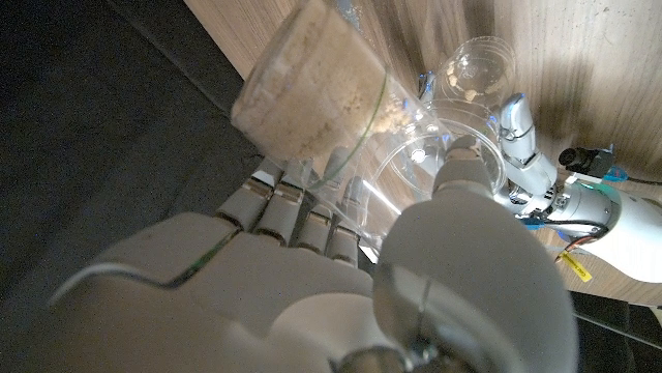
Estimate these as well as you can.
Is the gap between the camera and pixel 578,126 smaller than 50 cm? yes
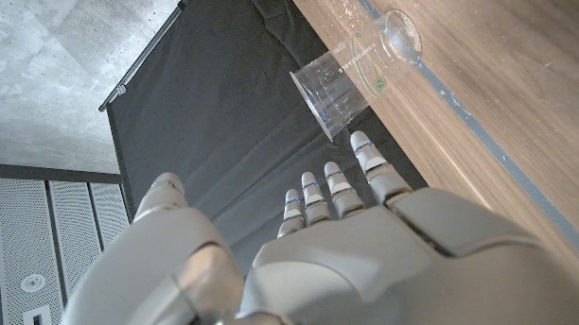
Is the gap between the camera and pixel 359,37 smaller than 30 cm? yes
